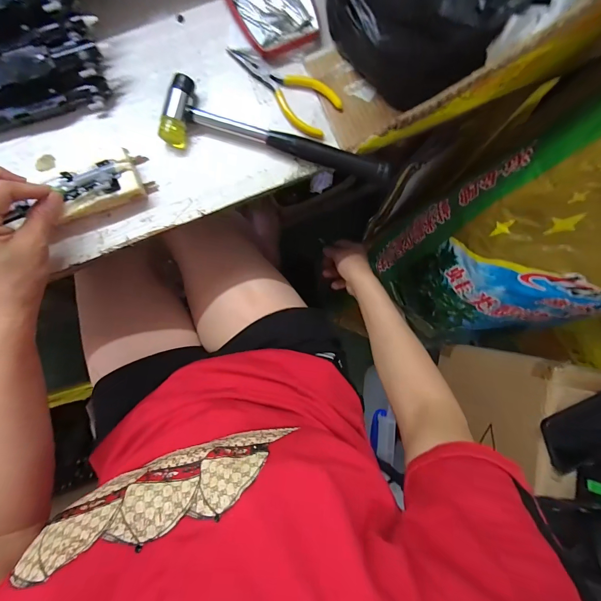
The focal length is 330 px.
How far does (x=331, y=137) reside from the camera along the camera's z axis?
0.356m

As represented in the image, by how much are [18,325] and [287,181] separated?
27.4 cm

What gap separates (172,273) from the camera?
0.548 meters

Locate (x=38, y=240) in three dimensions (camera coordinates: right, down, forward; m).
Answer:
(-0.214, -0.049, 0.273)

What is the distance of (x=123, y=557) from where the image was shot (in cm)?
19.1

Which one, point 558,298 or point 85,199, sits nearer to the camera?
point 85,199

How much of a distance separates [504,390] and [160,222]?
0.567 meters

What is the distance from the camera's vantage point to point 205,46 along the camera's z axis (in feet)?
1.135

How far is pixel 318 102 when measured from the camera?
0.356 meters

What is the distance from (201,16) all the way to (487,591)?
50.3 cm

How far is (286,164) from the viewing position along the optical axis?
35.1cm

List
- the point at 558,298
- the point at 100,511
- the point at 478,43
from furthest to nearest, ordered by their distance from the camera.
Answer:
1. the point at 558,298
2. the point at 478,43
3. the point at 100,511

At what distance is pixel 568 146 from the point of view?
1.139 feet

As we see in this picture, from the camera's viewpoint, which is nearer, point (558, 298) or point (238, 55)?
point (238, 55)

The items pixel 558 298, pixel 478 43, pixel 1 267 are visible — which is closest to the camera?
pixel 1 267

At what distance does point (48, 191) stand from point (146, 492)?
26.2cm

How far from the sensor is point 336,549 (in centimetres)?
17.0

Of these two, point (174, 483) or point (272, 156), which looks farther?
point (272, 156)

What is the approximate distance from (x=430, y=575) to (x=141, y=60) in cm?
46.6

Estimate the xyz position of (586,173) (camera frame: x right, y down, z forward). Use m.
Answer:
(0.278, -0.124, 0.325)

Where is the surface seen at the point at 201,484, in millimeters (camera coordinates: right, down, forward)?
(-65, 120, 218)

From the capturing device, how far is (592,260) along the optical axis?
40.7 centimetres

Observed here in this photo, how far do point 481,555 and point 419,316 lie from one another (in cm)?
58.3
